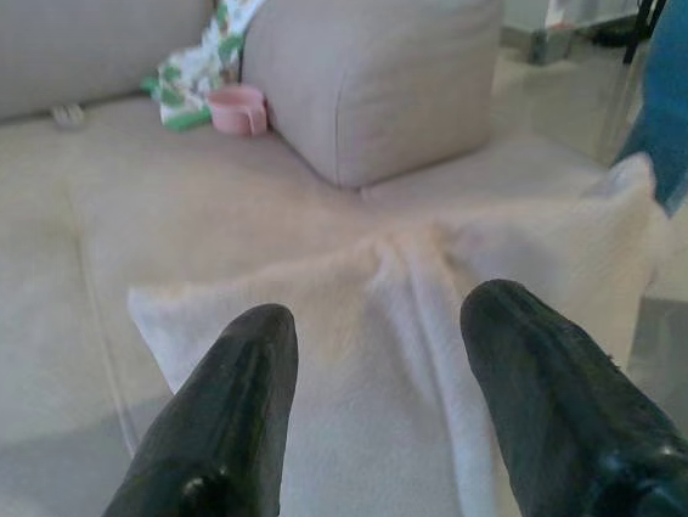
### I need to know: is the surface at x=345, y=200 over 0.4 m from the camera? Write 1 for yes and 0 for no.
1

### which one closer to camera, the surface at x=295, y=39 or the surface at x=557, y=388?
surface at x=557, y=388

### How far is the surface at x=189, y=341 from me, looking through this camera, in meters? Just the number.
0.155

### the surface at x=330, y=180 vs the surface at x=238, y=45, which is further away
surface at x=238, y=45

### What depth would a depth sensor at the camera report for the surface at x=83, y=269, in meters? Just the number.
0.445

